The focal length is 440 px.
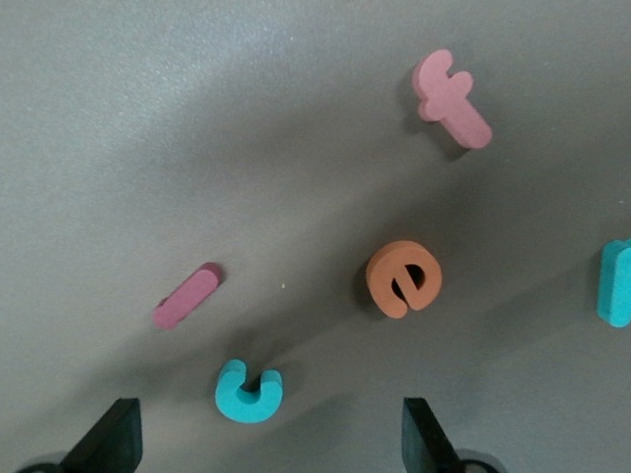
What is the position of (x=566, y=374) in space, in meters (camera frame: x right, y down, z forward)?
(0.100, 0.055, 0.177)

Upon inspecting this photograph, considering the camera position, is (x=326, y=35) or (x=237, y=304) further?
(x=237, y=304)

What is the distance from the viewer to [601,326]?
173 millimetres

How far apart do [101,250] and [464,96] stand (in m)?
0.132

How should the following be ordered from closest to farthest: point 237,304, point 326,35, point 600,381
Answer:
1. point 326,35
2. point 237,304
3. point 600,381

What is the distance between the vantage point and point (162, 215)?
0.485 ft

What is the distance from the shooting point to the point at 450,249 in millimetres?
159

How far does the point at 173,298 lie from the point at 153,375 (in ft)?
0.115

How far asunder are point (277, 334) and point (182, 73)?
0.311 ft

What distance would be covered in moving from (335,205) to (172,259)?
0.196ft

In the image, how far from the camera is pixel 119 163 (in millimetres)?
142

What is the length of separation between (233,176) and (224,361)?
0.229 feet

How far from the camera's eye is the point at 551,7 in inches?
5.49

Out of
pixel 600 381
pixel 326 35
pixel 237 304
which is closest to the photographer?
pixel 326 35

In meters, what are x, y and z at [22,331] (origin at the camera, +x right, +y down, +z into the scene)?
(-0.106, 0.035, 0.155)

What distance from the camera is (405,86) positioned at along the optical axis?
0.143 metres

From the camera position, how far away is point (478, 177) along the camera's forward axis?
15.3cm

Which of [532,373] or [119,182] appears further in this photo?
[532,373]

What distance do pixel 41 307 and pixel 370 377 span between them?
124 mm

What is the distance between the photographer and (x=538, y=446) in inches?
7.33

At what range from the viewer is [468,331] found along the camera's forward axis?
169mm

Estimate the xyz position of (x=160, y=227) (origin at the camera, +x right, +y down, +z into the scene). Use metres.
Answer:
(-0.053, -0.003, 0.149)

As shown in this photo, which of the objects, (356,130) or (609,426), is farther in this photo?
(609,426)
